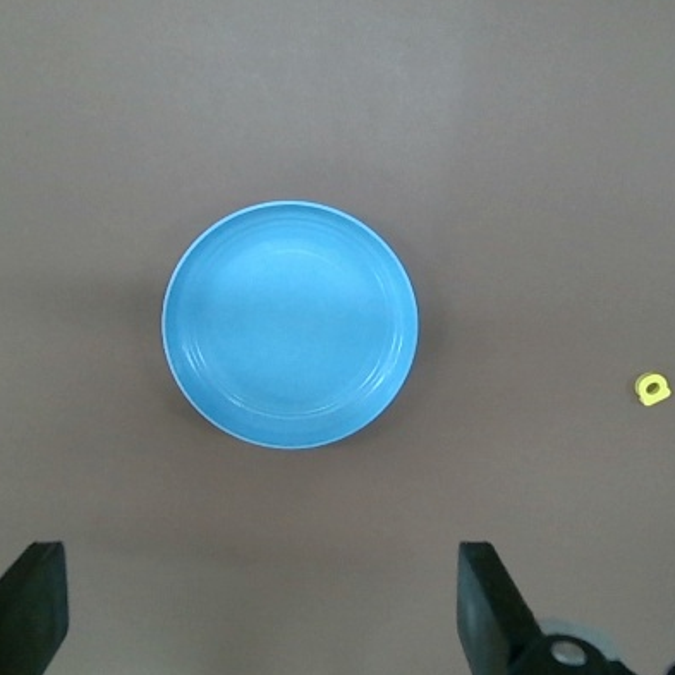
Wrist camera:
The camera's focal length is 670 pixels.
[INFO] the blue plate seen at (289, 323) axial distance ahead of gripper (millimeters): 372
[INFO] vertical aim offset for the blue plate seen at (289, 323), gripper frame (millimeters): up 14
